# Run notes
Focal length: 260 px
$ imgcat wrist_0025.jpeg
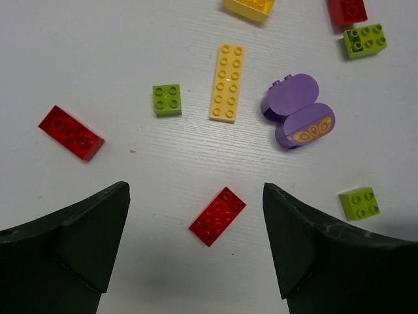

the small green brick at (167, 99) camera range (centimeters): 29.8
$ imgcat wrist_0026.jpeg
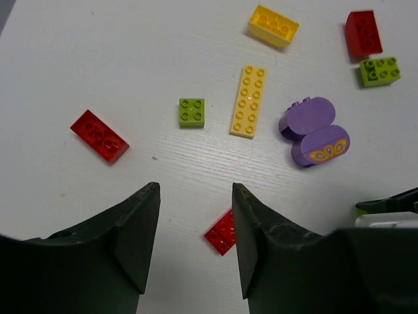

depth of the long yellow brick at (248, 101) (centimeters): 33.4
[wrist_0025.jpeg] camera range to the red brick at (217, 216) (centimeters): 28.7
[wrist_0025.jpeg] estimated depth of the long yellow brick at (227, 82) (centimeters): 31.4
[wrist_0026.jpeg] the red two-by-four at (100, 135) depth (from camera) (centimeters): 31.2
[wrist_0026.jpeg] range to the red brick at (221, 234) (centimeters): 29.5
